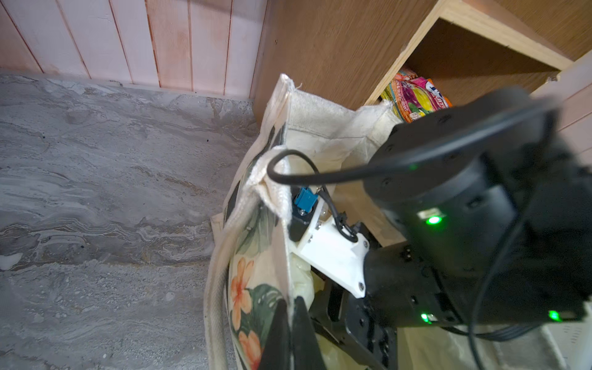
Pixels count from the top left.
> From this vantage point, how far off is point (363, 98)?
203 mm
> So how far away from us is point (147, 349) in this picture?
243 mm
> Measure the straight-line distance from point (63, 317) to point (133, 244).
93 mm
> Next: point (63, 317) or point (98, 223), which is closer to the camera?
Point (63, 317)
> Say the depth of point (199, 332).
266 mm
> Where along the depth axis is point (374, 92), counting from the camera?
193 mm
> Point (133, 244) — depth?
288 mm
> Give the 3D distance separating point (199, 332) and point (363, 98).
322 mm
